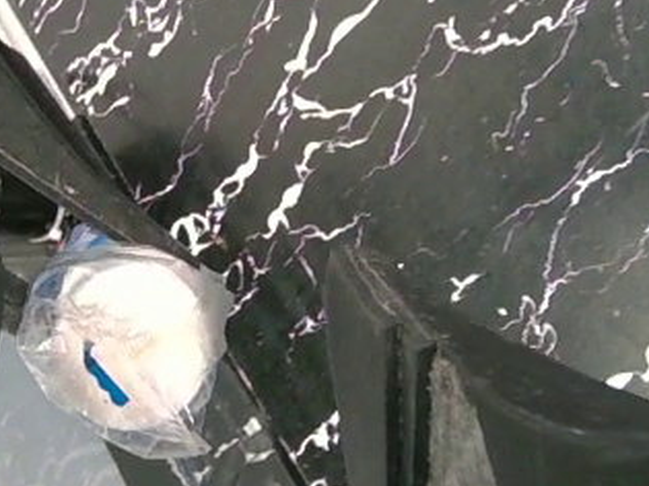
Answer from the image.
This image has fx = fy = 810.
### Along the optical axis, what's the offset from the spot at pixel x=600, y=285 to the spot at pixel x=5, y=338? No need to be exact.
The spot at pixel x=5, y=338 sits 0.27 m further back.

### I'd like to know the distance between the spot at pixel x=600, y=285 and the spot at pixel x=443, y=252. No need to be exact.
Best guess: 0.07 m.

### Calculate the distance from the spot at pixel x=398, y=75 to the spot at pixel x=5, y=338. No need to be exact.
That's roughly 0.38 m.

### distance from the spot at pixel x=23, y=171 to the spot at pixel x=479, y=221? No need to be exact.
Approximately 0.23 m.

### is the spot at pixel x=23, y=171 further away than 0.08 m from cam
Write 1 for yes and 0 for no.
1

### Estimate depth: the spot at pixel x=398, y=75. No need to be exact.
About 0.37 m from the camera.

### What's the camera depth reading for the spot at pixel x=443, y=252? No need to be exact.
The depth is 0.36 m.

